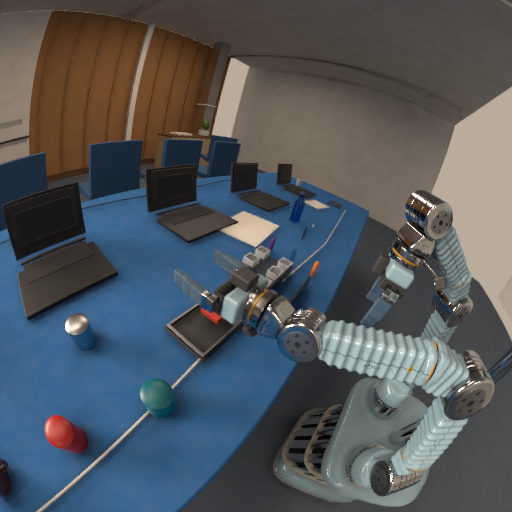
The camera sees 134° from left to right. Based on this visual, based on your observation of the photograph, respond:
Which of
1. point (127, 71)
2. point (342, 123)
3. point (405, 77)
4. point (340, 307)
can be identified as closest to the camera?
point (340, 307)

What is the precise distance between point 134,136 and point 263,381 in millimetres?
5311

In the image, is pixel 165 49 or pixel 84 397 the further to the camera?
pixel 165 49

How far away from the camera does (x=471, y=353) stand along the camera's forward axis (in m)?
0.214

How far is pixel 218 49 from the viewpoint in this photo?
3.476m

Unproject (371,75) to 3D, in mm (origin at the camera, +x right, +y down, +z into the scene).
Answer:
(2452, -3832, 3037)

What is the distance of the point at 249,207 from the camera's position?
1289mm

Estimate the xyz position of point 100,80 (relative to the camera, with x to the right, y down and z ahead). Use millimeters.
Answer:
(-2975, -3358, 2428)

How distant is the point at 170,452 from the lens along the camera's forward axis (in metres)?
0.252

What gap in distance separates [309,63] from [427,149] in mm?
3601

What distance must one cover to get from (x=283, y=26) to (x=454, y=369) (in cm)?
466.1

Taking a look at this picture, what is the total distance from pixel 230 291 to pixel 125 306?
35.2cm

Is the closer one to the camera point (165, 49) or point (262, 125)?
point (165, 49)

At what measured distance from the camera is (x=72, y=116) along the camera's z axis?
2.422m

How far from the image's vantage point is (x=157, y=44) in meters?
2.767

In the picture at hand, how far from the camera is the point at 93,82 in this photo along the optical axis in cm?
233.9

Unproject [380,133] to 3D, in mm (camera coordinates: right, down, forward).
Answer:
(3150, -3099, 4286)

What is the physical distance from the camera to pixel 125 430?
0.256m

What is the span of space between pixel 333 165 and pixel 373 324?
588.3 cm

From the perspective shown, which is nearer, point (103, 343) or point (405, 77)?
point (103, 343)

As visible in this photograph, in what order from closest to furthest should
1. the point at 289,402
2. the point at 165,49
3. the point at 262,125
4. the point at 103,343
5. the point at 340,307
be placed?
1. the point at 103,343
2. the point at 289,402
3. the point at 340,307
4. the point at 165,49
5. the point at 262,125

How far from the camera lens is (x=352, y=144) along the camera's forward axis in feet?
15.755

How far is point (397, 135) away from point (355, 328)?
234.12 inches
